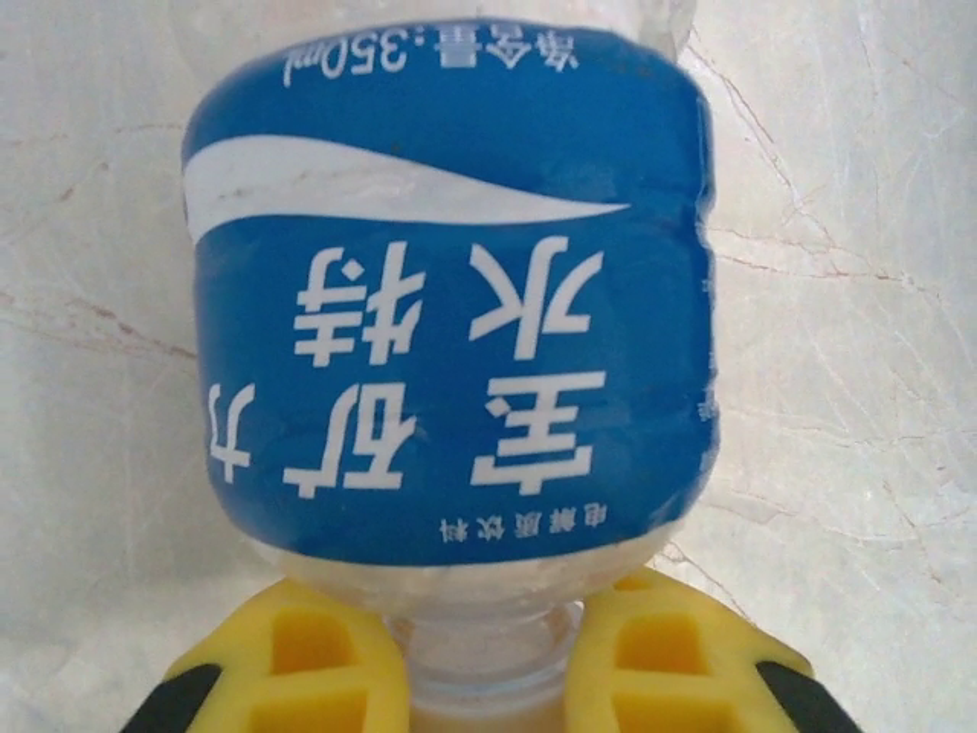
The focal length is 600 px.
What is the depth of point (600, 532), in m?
0.061
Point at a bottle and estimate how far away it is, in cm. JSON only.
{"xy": [449, 199], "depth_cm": 5.8}
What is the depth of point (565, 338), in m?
0.059
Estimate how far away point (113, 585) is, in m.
0.094
